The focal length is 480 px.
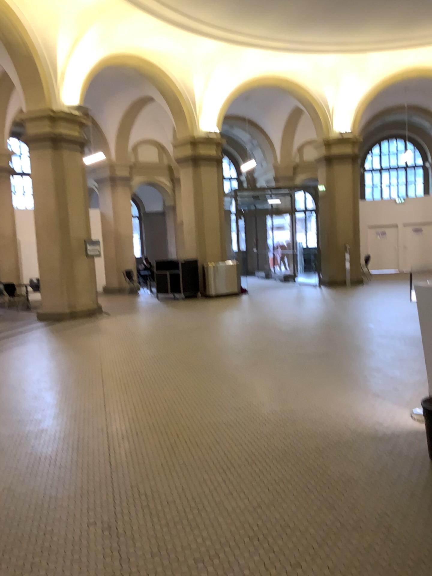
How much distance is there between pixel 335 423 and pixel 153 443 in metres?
1.51

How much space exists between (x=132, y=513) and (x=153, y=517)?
0.14 metres

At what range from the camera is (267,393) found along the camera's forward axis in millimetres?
4789

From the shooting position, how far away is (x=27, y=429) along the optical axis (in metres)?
4.20

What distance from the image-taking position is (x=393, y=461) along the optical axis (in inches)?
129

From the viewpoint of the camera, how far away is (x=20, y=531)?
270 cm

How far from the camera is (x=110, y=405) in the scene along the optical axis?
15.4ft

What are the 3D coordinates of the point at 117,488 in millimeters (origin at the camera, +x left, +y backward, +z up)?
(647, -3115, -1307)

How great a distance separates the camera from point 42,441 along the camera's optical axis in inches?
156

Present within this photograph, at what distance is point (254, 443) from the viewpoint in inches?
145

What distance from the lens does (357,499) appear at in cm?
282

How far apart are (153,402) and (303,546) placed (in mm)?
2513

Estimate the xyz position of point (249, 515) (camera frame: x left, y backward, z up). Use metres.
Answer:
(-0.19, -2.73, -1.30)

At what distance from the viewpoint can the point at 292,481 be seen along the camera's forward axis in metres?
3.07

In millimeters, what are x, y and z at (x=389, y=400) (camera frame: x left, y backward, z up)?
(-1598, -4461, -1059)
